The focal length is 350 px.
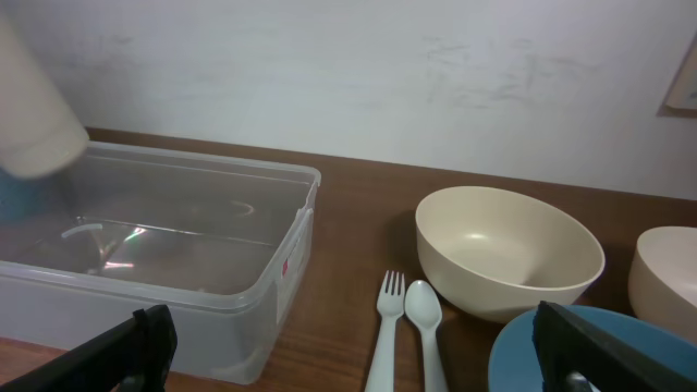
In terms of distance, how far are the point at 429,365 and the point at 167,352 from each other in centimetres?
22.5

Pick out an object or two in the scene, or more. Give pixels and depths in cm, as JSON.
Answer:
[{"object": "cup", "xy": [32, 109], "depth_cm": 27.6}]

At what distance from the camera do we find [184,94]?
0.644 m

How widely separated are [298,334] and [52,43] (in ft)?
2.390

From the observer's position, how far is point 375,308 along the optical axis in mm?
327

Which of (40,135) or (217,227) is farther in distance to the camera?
(217,227)

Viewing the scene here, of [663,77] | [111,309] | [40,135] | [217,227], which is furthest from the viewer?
[663,77]

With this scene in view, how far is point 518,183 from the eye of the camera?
582mm

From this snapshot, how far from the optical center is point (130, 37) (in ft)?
2.010

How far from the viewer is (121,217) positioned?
41.9cm

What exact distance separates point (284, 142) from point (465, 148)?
0.319 m

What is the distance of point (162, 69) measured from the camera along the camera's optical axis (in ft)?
2.062

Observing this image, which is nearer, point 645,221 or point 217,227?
point 217,227

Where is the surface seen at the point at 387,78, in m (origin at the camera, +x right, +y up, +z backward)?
(0.067, 0.185, -0.564)

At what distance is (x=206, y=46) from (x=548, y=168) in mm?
607

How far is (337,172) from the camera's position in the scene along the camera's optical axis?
58.7 centimetres

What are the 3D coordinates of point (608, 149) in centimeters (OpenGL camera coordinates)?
(41.2, 7.1, -54.9)

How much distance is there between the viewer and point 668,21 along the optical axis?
1.510 feet
